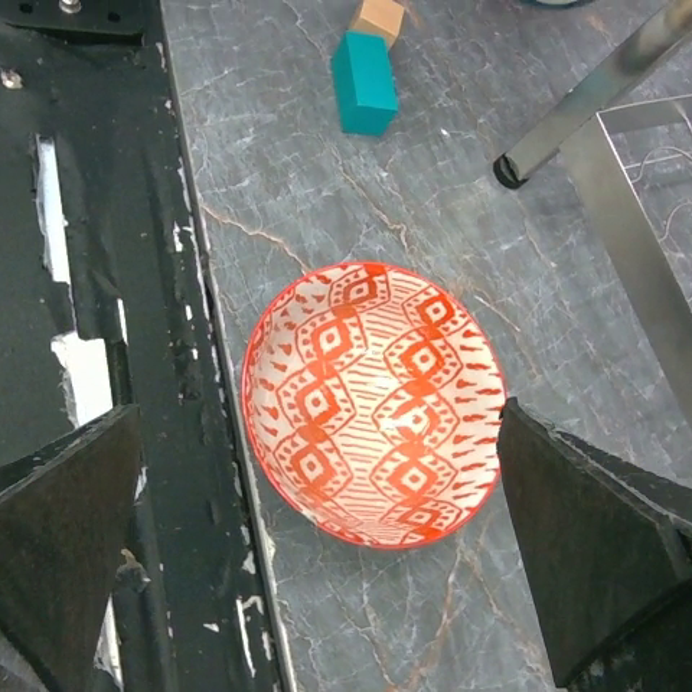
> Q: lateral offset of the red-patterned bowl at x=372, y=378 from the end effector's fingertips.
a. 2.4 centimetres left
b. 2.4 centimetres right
b. 2.4 centimetres right
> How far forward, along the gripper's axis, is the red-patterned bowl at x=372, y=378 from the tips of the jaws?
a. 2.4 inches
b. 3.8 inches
b. 3.8 inches
